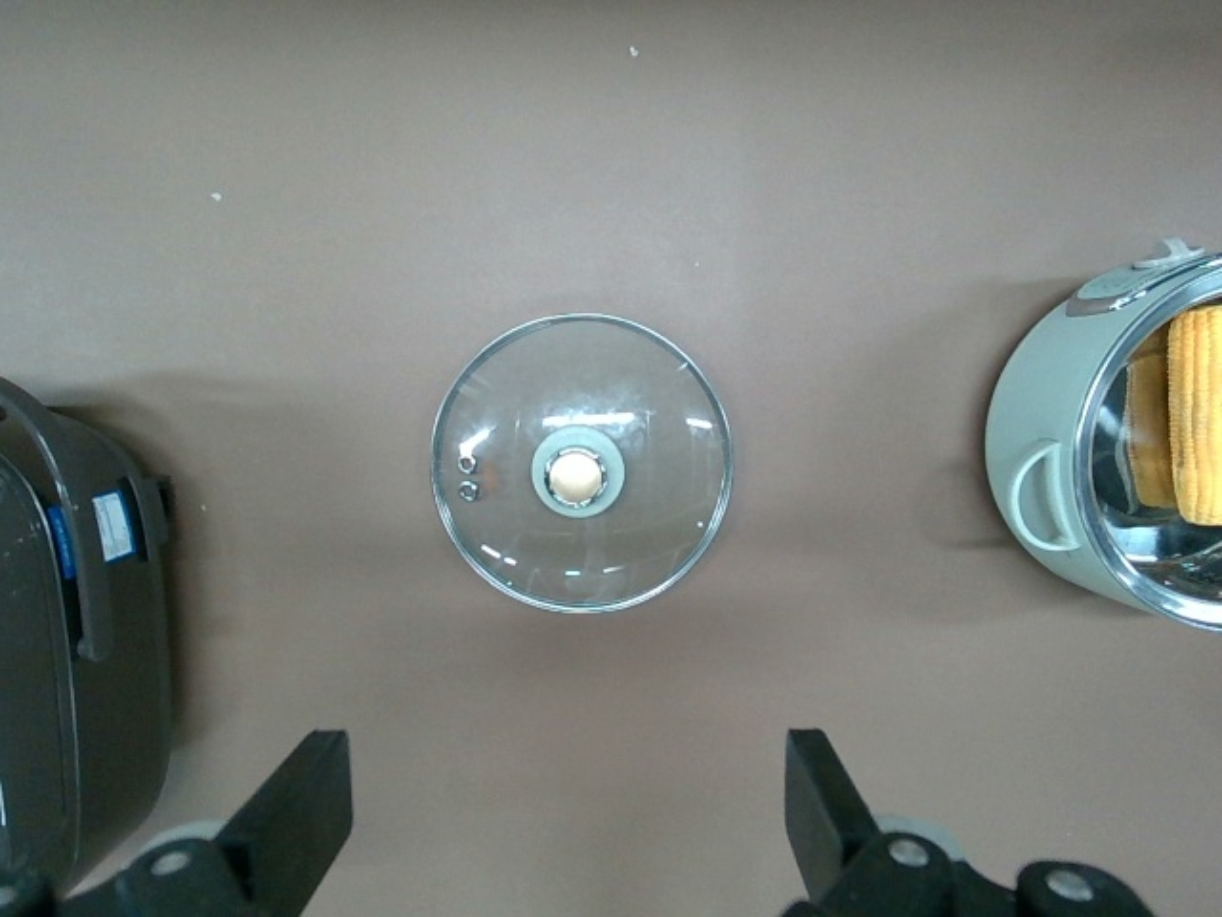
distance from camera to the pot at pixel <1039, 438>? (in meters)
0.49m.
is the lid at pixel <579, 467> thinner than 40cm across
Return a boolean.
True
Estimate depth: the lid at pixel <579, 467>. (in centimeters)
54cm.
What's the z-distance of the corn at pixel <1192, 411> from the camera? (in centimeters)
51cm.
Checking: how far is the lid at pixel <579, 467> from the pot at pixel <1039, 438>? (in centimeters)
31cm.
